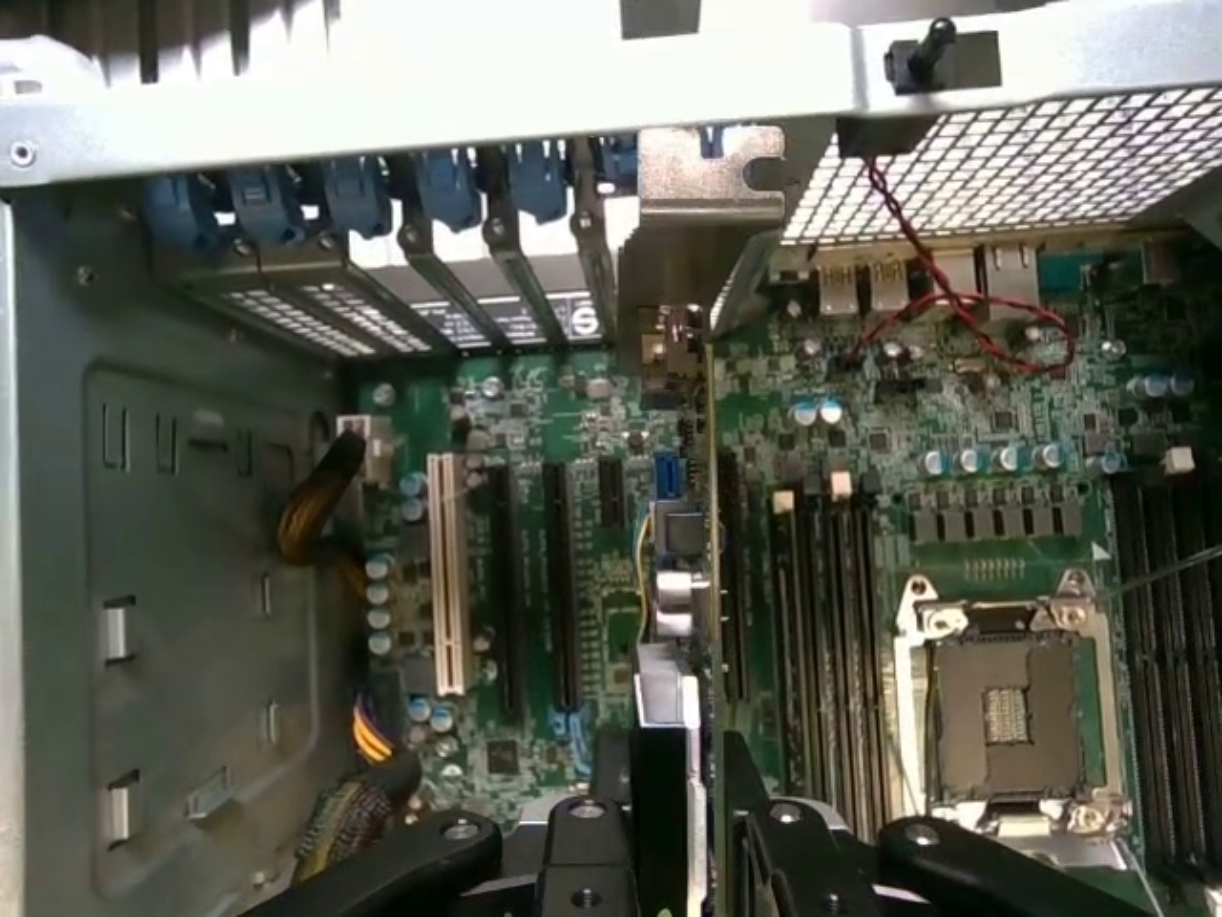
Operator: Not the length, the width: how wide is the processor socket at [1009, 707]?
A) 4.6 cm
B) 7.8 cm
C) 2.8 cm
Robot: B) 7.8 cm
